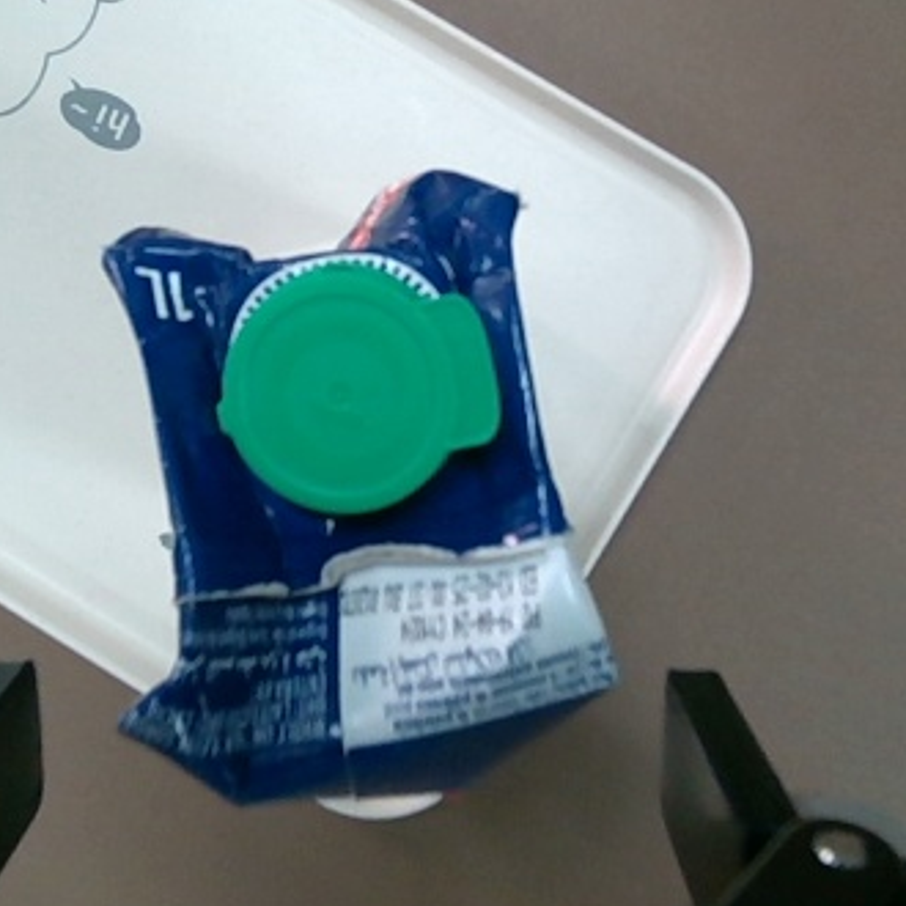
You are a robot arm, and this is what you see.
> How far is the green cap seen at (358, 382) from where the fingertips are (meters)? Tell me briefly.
My estimate: 0.059 meters.
